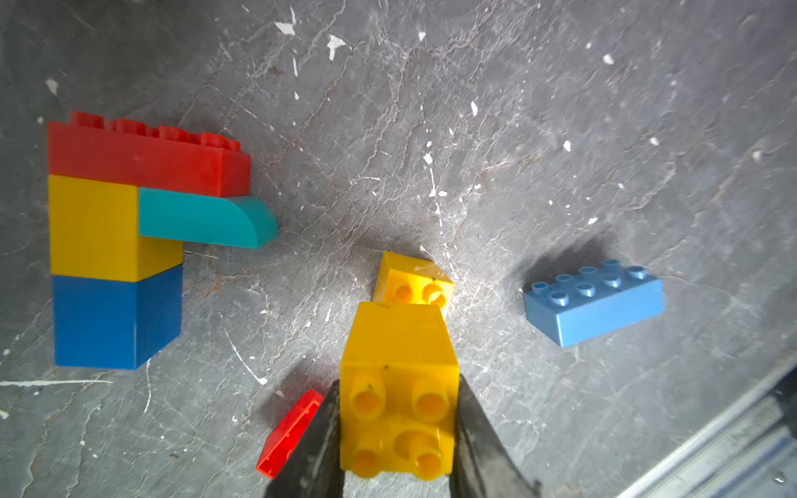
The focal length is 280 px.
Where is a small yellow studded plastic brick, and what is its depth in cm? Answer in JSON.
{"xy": [399, 413], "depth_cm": 7.1}
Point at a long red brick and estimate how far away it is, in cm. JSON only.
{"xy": [146, 159], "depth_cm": 11.3}
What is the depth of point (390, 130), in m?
0.154
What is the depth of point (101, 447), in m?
0.161
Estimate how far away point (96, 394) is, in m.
0.156
